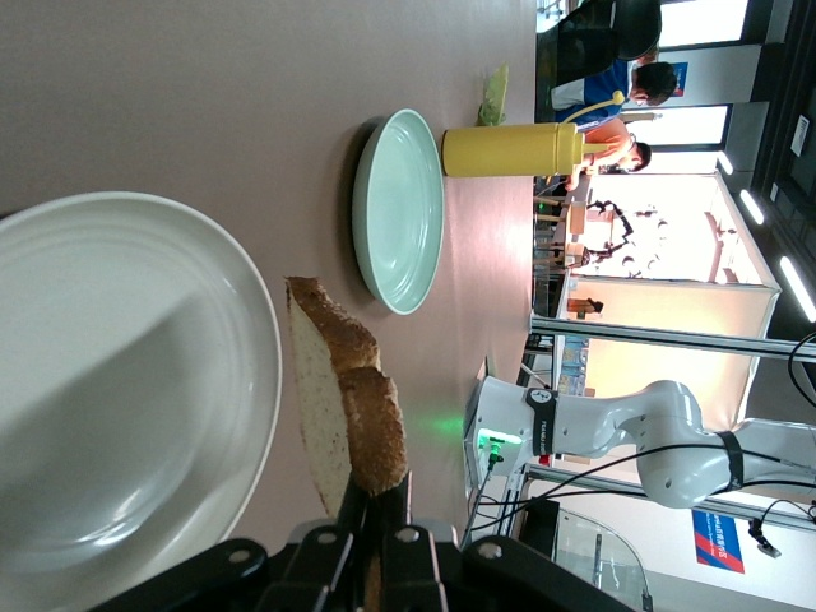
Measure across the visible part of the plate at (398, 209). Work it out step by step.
Physical size ≈ 19.4 cm
Edges: (398, 111), (398, 313)
Size in pixels = 313 − 111 = 202 px
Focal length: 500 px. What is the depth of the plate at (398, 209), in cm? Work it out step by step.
Distance from the camera = focal length × physical size / size in pixels = 500 × 19.4 / 202 = 48.0 cm
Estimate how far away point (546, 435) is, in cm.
89.1
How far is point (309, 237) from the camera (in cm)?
38.1
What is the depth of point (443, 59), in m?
0.63
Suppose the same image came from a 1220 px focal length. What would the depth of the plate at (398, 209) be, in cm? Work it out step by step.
Distance from the camera = focal length × physical size / size in pixels = 1220 × 19.4 / 202 = 117.2 cm
